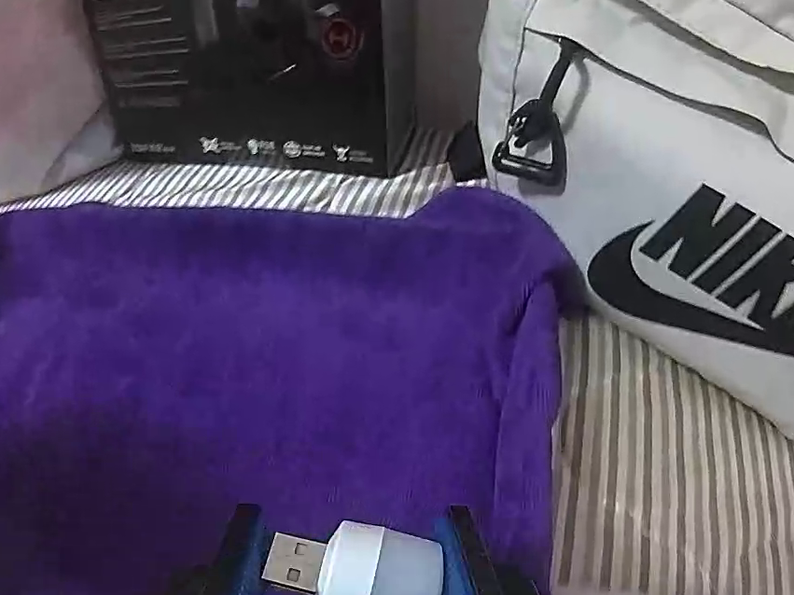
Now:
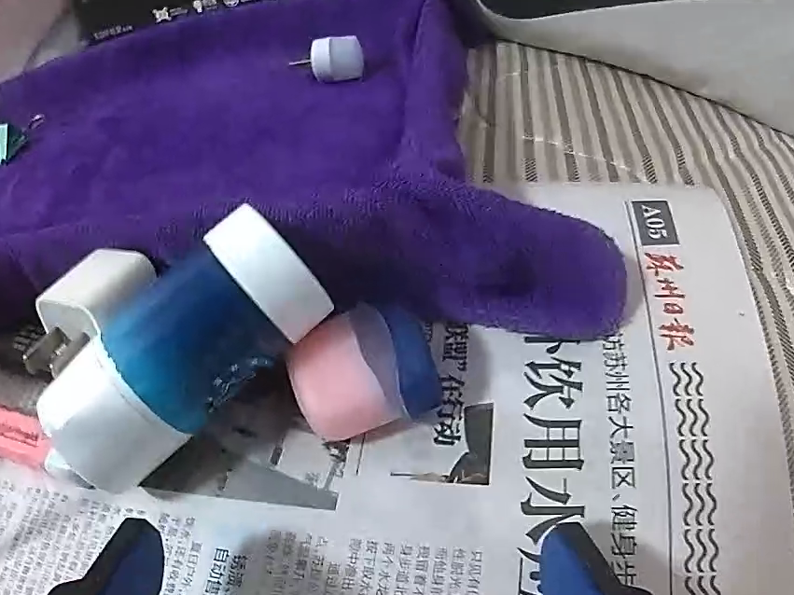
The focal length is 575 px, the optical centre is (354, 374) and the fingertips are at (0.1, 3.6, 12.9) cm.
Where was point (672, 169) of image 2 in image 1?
[735, 560]
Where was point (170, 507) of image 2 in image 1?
out of view
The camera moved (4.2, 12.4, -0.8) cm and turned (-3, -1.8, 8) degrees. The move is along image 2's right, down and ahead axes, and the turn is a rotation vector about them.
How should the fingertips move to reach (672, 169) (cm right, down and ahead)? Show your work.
Match in image 1: (735, 560)
Lens distortion: too large to triangulate
Depth by eye ≈ 19.1 cm
Right of the camera ≈ 12.5 cm
Down from the camera ≈ -8.1 cm
From the fingertips = (right, down, depth) − fingertips = (12.5, -8.1, 19.1) − (0.1, 3.6, 12.9) = (12.4, -11.7, 6.2) cm
Would closing now pinch that exact spot? no
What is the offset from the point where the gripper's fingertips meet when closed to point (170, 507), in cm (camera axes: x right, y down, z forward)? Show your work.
Match in image 1: out of view, so can't triangulate
Depth by eye ≈ 14.4 cm
Right of the camera ≈ -4.9 cm
Down from the camera ≈ 3.5 cm
From the fingertips = (right, down, depth) − fingertips = (-4.9, 3.5, 14.4) − (0.1, 3.6, 12.9) = (-5.0, -0.1, 1.5) cm
Would closing now pinch that exact spot? maybe
